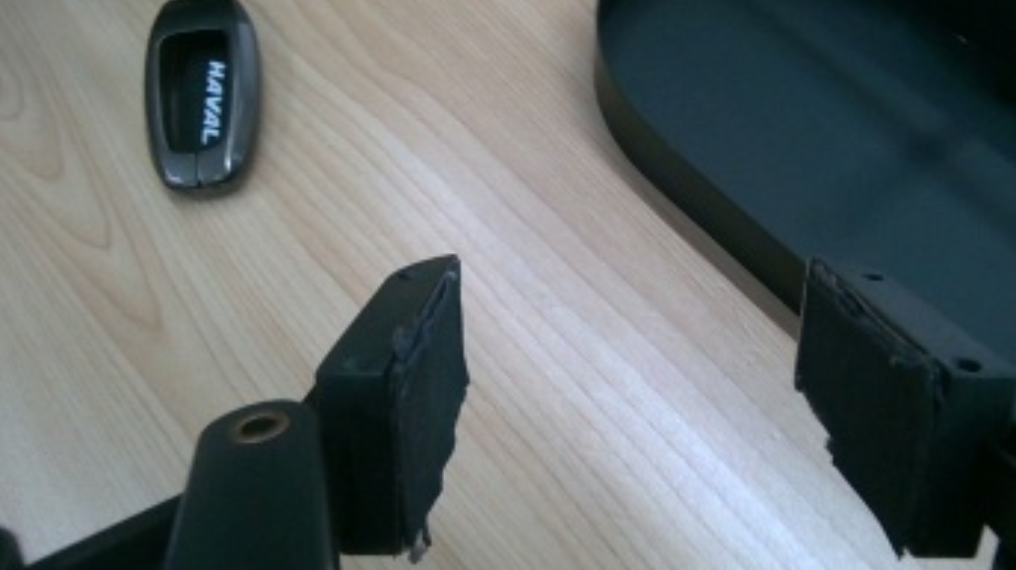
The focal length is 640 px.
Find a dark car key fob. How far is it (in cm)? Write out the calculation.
Pixel: (202, 69)
Edges: (149, 56), (258, 56)
Span in pixels = 258 - 149 = 109 px
Actual span ≈ 4.0 cm
Distance from the camera = focal length × actual span / span in pixels = 640 × 4.0 / 109 = 23.5 cm
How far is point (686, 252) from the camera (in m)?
0.234
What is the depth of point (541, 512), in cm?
19.7
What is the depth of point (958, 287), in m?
0.231
